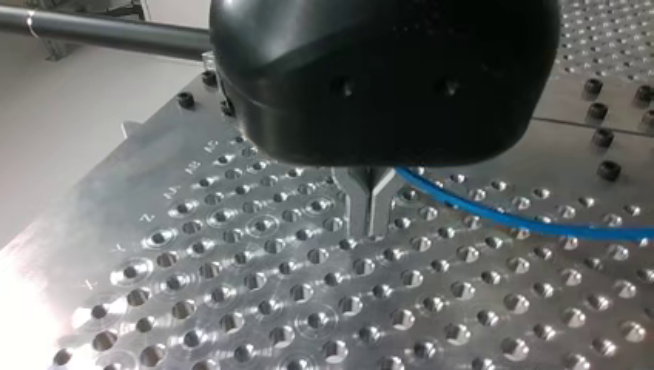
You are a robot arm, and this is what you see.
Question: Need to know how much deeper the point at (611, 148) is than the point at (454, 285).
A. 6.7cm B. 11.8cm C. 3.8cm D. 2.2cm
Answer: A.

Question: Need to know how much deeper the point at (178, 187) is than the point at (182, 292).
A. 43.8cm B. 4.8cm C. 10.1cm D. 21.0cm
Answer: B.

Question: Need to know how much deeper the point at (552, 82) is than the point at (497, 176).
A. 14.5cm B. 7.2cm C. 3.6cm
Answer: B.

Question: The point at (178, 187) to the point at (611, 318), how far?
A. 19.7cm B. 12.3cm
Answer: A.

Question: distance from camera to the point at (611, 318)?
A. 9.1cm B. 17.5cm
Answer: B.

